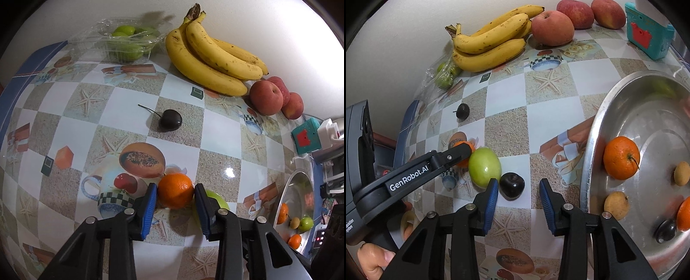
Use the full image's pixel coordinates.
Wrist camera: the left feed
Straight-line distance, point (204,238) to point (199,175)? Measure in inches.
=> Approximately 3.1 in.
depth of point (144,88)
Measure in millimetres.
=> Looks like 168 mm.
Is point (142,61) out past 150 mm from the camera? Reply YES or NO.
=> YES
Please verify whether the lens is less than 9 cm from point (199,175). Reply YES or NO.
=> NO
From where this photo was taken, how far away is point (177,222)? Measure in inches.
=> Roughly 5.2 in from the viewpoint.
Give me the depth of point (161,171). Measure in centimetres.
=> The camera is 14.4 cm from point (161,171).
